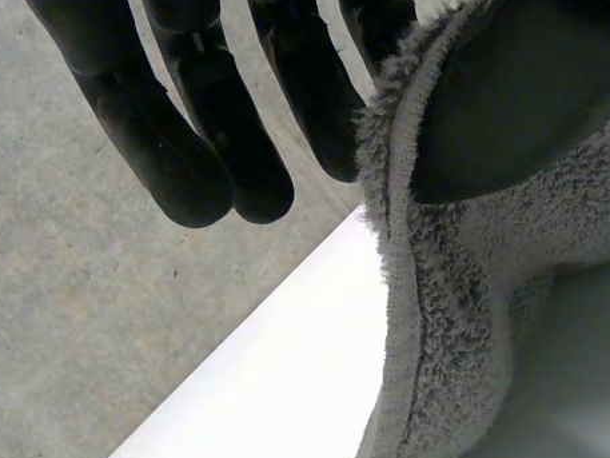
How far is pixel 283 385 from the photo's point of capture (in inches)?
16.18

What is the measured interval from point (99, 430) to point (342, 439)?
42.1cm

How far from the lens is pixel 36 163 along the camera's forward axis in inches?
23.31

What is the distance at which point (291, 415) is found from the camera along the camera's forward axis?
361 millimetres

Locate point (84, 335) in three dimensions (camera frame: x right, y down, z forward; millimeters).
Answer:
(-246, 120, 606)

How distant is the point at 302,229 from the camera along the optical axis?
67.8 centimetres

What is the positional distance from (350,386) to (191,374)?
0.35 metres

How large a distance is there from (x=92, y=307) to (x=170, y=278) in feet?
0.29

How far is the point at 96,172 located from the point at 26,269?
12.8 centimetres

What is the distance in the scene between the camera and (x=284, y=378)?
1.380 feet

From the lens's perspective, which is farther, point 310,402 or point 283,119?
point 283,119

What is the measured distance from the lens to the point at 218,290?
64.9 cm

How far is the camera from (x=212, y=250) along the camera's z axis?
647 millimetres

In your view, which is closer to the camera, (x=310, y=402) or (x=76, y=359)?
(x=310, y=402)

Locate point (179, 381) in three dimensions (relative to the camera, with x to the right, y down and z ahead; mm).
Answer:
(-148, 181, 635)

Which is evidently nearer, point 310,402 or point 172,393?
point 310,402

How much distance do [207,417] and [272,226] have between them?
262mm

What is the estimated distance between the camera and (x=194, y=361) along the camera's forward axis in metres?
0.64

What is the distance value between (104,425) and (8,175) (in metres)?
0.30

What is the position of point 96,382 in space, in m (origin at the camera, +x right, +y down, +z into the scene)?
(-0.235, 0.174, 0.610)

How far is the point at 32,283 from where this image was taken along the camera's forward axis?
59.1cm
